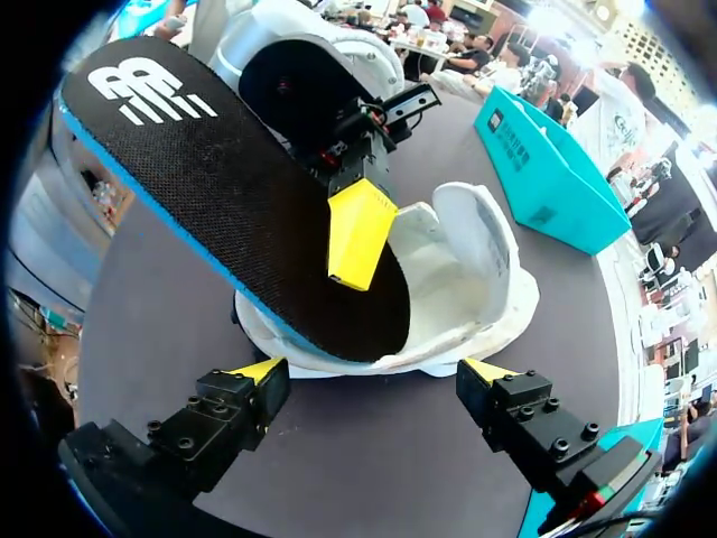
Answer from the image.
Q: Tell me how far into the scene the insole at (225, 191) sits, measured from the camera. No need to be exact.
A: 6 cm
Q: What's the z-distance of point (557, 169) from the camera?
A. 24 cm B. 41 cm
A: A. 24 cm
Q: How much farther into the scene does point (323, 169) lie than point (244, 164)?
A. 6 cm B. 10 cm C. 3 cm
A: A. 6 cm
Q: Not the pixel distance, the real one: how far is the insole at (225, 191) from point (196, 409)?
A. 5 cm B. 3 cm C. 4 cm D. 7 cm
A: D. 7 cm
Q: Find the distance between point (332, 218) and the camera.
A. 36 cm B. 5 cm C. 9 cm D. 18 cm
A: C. 9 cm
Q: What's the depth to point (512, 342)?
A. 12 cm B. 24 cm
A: B. 24 cm
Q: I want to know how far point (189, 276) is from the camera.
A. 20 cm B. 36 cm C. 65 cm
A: A. 20 cm
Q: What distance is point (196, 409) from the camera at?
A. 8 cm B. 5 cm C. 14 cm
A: B. 5 cm
